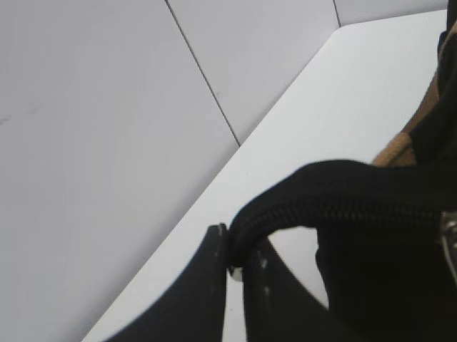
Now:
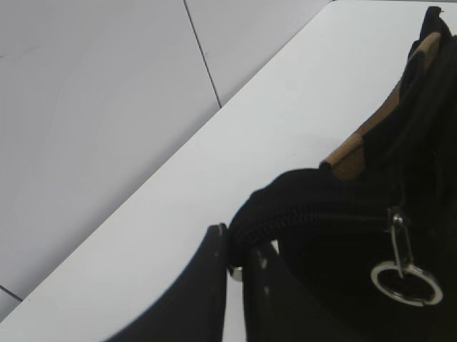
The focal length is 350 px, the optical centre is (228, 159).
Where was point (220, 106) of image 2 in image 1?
[239, 145]
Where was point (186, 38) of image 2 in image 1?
[192, 78]
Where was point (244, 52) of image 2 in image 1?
[256, 86]
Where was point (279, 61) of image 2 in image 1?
[294, 91]
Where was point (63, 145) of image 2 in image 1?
[71, 203]
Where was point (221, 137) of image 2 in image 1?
[244, 174]
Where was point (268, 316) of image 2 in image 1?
on the gripper
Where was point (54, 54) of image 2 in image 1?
[53, 106]
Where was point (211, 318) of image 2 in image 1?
on the gripper
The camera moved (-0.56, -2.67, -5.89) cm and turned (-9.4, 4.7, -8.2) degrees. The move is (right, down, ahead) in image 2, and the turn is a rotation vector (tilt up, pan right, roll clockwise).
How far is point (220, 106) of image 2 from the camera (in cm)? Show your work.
Same point in image 1: (239, 145)
Lens distortion: small
With the camera's turn undone = (239, 145) rotated by (9.4, -4.7, 8.2) degrees = (216, 86)
Shift in y = 86 - 106 = -20 px
Pixels from centre = 86 - 159 = -73 px
Depth = (focal length · move down - pixels from centre · move ahead) / shift = (350 · (-2.67) - (-73) · (-5.89)) / (-20) = (-934.5 - 429.97) / (-20) = -1364.47 / (-20) = 68.2 cm
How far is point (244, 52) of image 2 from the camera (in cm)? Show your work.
Same point in image 1: (256, 86)
Lens distortion: small
With the camera's turn undone = (256, 86) rotated by (9.4, -4.7, 8.2) degrees = (243, 27)
Shift in y = 27 - 52 = -25 px
Pixels from centre = 27 - 159 = -132 px
Depth = (focal length · move down - pixels from centre · move ahead) / shift = (350 · (-2.67) - (-132) · (-5.89)) / (-25) = (-934.5 - 777.48) / (-25) = -1711.98 / (-25) = 68.5 cm
